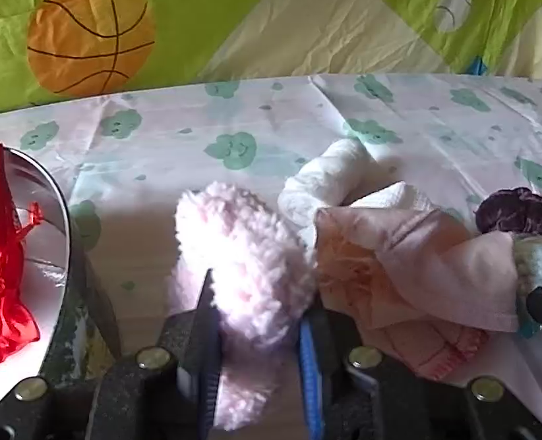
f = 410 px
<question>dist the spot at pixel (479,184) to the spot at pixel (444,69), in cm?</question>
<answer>29.2 centimeters.</answer>
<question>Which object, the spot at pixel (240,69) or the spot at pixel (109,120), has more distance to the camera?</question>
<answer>The spot at pixel (240,69).</answer>
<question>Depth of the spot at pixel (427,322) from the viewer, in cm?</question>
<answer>16.7 centimeters.</answer>
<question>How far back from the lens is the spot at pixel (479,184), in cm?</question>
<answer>28.5 centimeters.</answer>
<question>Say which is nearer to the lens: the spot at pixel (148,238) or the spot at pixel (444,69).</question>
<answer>The spot at pixel (148,238).</answer>
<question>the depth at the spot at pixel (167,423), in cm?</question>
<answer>7.0 centimeters.</answer>
